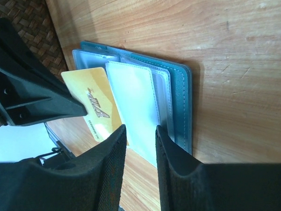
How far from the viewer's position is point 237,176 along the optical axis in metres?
0.032

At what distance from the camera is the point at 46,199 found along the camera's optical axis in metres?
0.041

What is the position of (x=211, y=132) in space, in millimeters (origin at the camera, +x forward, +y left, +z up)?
(120, -44, -16)

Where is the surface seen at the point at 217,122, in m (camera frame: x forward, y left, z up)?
(0.115, -0.045, -0.010)

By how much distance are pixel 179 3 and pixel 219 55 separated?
3.6cm

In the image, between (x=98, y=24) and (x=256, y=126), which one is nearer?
(x=256, y=126)

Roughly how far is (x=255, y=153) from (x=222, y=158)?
23mm

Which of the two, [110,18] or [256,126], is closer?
[256,126]

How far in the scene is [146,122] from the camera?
0.521 ft

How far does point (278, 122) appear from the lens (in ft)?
0.282

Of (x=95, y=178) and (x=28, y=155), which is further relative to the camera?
(x=28, y=155)

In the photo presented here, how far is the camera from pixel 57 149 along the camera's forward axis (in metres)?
0.672

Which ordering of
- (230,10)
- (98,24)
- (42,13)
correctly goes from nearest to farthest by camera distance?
(230,10) < (98,24) < (42,13)

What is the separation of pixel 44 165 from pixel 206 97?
0.580 meters

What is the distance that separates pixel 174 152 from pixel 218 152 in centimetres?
4.5

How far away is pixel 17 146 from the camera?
0.813m

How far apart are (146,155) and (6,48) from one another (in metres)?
0.168

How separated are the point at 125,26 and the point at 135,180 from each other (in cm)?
18.1

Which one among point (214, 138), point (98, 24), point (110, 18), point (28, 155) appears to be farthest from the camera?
point (28, 155)

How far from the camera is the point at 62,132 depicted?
0.578 m

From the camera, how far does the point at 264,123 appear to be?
0.091 meters

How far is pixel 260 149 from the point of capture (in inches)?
3.85

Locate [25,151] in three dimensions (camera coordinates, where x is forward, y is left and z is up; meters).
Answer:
(0.836, 0.465, -0.187)
